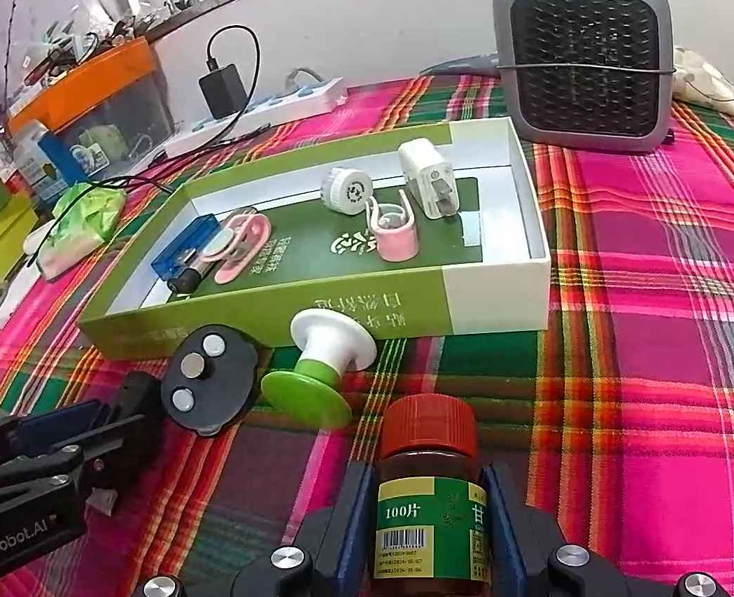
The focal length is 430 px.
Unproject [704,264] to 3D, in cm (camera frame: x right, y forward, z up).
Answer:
(16.0, 16.0, 2.3)

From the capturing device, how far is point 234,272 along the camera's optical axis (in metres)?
0.244

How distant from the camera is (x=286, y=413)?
149mm

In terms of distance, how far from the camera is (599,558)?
0.063 metres

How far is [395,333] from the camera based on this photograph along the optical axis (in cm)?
17.1

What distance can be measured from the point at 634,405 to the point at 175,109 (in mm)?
870

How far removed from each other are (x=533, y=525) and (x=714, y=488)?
7.4 cm

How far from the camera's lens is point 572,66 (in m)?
0.220

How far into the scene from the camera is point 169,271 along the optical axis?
0.256m

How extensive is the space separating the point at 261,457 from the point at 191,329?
7.3 centimetres

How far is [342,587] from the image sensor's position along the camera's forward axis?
6.7 cm

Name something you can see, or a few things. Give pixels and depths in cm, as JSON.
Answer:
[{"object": "brown pill bottle", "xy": [431, 514], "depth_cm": 8.8}, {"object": "grey fan heater", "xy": [585, 73], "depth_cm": 22.1}, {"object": "tray", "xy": [259, 304], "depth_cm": 17.0}]

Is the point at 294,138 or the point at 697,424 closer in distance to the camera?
the point at 697,424

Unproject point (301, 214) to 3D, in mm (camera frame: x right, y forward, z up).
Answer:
(-43, 276, 55)

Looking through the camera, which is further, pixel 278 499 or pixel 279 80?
pixel 279 80

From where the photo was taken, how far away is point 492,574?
0.085m

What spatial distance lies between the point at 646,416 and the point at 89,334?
0.879ft

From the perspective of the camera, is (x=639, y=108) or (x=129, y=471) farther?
(x=639, y=108)
